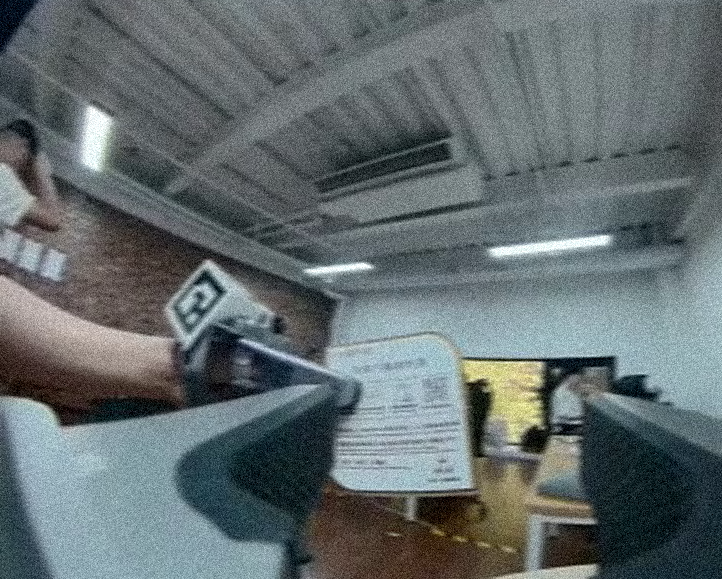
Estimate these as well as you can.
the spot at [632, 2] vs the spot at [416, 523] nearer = spot at [632, 2]
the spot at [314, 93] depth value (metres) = 1.57
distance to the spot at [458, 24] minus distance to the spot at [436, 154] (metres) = -0.91
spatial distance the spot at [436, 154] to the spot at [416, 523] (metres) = 2.67
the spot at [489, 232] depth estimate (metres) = 3.39
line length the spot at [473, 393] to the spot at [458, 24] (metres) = 2.57
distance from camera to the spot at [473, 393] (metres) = 2.36
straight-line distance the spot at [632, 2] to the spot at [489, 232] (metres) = 2.98
